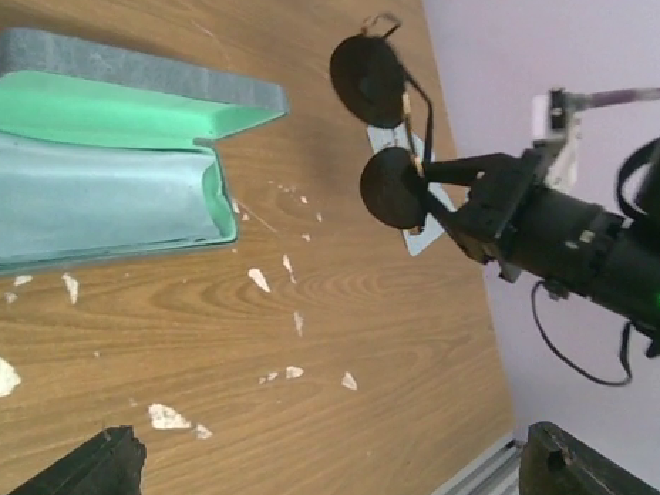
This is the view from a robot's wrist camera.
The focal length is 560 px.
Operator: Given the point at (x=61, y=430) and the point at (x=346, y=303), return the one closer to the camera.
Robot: the point at (x=61, y=430)
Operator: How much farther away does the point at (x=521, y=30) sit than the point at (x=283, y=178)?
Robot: 13 inches
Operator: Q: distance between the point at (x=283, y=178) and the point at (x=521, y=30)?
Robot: 20 inches
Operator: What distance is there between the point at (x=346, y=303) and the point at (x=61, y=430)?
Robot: 10 inches
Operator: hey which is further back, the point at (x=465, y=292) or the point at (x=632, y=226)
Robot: the point at (x=465, y=292)
